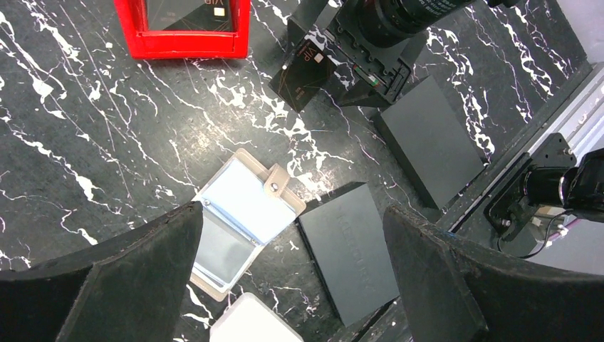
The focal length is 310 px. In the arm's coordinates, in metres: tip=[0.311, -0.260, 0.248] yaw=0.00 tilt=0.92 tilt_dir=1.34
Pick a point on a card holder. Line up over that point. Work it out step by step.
Card holder: at (252, 206)
Going straight down, the gripper lands at: (241, 190)
Offset right in the picture ~ 0.012 m
Offset up in the picture ~ -0.018 m
Picture right, in the arm's axes = (cos(yaw), sin(yaw)) = (cos(0.00), sin(0.00)) = (1.000, 0.000)
Picture up, in the arm's axes = (-sin(yaw), cos(yaw)) = (0.000, 1.000)
Move = offset right * picture right + offset up * picture up = 0.012 * (1.000, 0.000) + (-0.018) * (0.000, 1.000) = (0.012, -0.018) m
Target = tip + move = (0.311, -0.260) + (0.012, -0.018) = (0.323, -0.278) m
Distance to move = sqrt(0.012**2 + (-0.018)**2) = 0.022 m
Lined up before the move (within 0.02 m)? 0.022 >= 0.02, so no
